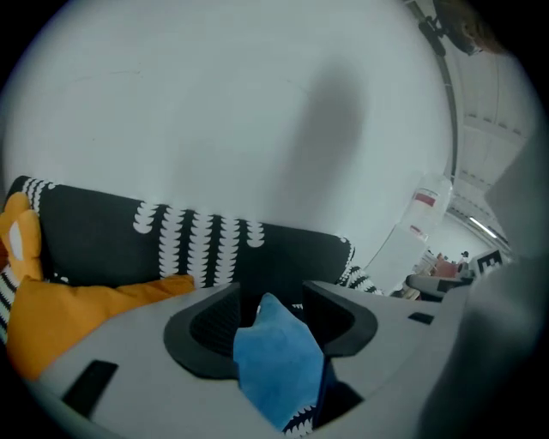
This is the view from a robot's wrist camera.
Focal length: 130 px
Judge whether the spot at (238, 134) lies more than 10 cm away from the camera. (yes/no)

Yes.

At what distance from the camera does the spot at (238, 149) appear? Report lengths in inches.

Roughly 10.2 in.

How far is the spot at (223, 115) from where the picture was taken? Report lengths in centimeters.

21.6 cm, roughly.

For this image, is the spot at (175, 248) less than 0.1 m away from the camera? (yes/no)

No.

